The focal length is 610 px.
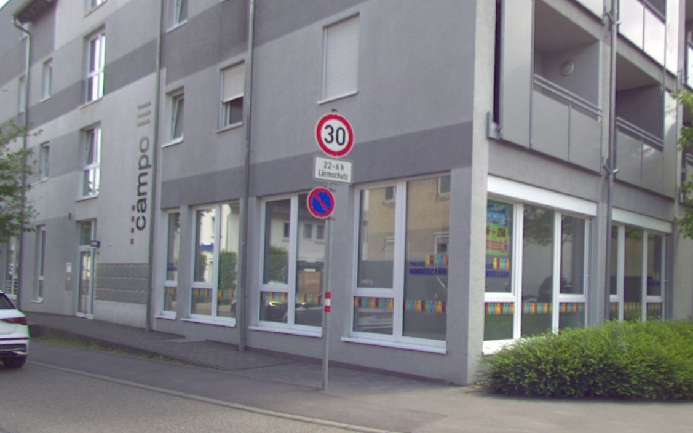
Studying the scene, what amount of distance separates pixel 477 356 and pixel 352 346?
2.46 meters

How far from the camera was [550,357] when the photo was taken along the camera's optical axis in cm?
778

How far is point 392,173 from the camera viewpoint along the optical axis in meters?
9.82

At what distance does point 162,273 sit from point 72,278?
5.87 meters

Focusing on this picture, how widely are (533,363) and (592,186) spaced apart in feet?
15.4

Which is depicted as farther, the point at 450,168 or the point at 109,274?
the point at 109,274

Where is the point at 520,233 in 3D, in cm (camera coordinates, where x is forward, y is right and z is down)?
(977, 285, 26)

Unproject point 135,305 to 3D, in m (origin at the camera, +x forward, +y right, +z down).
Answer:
(16.64, -5.47, 2.29)

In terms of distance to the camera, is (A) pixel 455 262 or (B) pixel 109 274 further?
(B) pixel 109 274

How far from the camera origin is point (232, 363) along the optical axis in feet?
36.5

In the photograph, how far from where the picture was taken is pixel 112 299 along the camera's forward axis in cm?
1774

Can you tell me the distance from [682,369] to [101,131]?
17124 mm

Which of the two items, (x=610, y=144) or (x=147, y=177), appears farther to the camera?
(x=147, y=177)

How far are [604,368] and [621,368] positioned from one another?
0.23 meters

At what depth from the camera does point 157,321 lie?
51.3 ft

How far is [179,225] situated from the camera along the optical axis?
49.7 ft

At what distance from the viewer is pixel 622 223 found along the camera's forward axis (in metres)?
12.3

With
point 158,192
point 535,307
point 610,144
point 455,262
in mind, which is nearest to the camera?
point 455,262

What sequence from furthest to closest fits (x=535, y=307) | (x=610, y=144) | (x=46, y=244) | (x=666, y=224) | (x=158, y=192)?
(x=46, y=244), (x=158, y=192), (x=666, y=224), (x=610, y=144), (x=535, y=307)

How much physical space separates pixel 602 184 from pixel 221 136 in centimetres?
817

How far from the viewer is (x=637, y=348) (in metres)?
7.73

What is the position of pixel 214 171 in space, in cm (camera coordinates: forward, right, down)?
(1407, -286, -95)

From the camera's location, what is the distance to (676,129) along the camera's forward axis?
45.8ft
